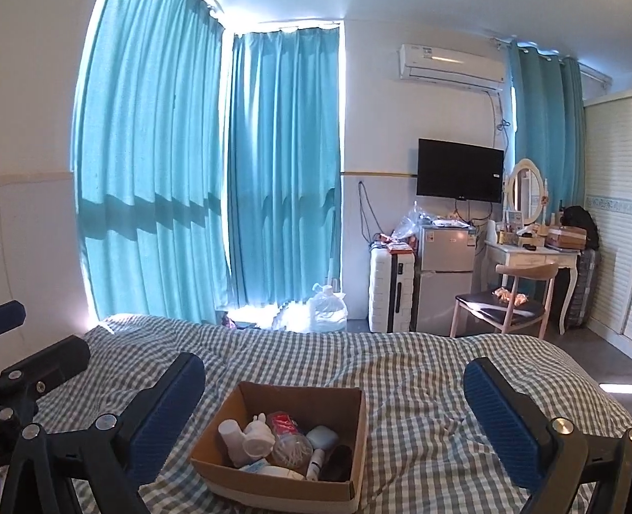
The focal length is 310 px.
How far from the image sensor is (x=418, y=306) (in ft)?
6.828

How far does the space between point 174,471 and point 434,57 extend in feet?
8.723

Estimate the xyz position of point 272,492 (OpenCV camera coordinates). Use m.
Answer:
(-0.060, 0.292, 0.310)

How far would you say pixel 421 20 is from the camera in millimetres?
1905

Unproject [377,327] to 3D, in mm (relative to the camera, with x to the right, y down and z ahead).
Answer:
(428, 496, 2141)

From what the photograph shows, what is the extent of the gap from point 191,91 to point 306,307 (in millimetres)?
1641

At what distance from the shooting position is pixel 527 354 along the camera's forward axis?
0.652 m

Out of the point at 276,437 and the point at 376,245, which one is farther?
the point at 376,245

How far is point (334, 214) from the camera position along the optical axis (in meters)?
2.482

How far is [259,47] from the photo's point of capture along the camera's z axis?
2207mm

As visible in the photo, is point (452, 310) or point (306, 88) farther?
point (306, 88)

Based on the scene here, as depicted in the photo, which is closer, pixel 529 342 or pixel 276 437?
pixel 276 437

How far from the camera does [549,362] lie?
1.898 ft

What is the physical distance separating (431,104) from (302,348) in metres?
2.178

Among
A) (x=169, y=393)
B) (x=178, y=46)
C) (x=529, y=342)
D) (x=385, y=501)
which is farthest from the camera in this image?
(x=178, y=46)

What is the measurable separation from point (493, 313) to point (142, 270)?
1.827m

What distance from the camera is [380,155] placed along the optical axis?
2273 millimetres

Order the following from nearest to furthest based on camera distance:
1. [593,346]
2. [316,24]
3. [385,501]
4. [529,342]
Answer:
[385,501]
[529,342]
[593,346]
[316,24]

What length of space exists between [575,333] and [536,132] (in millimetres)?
1740

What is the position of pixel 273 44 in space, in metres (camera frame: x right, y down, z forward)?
(-0.385, -1.794, 2.200)

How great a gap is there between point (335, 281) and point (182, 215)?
4.316 ft

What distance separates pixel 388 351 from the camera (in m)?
0.718

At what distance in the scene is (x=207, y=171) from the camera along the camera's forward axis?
2099 mm
